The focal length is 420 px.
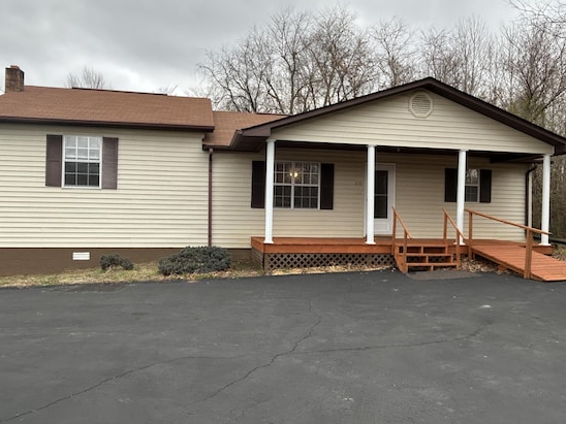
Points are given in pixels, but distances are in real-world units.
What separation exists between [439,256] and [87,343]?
7821 mm

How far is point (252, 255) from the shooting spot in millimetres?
11239

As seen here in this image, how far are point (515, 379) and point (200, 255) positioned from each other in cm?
732

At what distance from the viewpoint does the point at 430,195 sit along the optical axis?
40.0 feet

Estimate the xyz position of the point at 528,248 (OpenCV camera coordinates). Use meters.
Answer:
(5.04, 0.74, 8.58)

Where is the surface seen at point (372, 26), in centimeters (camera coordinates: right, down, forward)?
(511, -1061, 2412)

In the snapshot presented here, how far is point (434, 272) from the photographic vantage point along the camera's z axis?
362 inches

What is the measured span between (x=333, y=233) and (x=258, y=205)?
222 cm

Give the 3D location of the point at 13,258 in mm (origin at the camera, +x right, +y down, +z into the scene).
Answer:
(-6614, 1146, 10361)

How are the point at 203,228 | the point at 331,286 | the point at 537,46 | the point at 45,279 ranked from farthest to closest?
the point at 537,46
the point at 203,228
the point at 45,279
the point at 331,286

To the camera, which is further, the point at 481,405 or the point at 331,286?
the point at 331,286

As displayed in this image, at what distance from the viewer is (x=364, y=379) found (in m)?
3.63

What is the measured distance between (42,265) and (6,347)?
21.9ft

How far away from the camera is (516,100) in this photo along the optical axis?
19.5 m

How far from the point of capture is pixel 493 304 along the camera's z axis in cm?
647

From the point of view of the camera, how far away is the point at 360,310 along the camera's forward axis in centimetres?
623

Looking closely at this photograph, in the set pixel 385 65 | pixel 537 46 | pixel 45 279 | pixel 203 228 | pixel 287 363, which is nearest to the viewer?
pixel 287 363

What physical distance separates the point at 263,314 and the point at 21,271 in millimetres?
7599

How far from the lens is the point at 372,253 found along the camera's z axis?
9907 mm

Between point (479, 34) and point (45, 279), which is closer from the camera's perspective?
point (45, 279)

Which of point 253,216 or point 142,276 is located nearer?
point 142,276

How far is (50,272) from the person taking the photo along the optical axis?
34.4 feet

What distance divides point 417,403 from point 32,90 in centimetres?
1362
